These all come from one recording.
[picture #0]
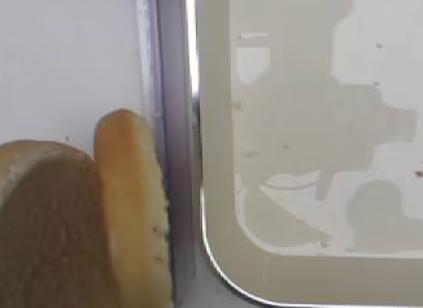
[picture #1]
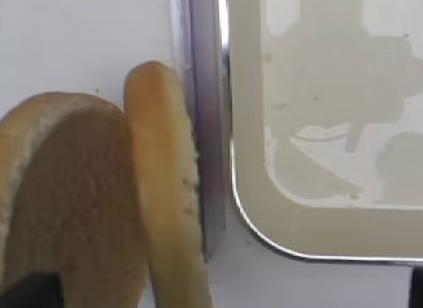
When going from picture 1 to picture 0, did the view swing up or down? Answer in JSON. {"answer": "up"}
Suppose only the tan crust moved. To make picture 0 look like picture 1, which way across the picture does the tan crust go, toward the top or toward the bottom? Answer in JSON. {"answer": "toward the top"}
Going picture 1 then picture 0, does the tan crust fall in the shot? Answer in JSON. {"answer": "yes"}
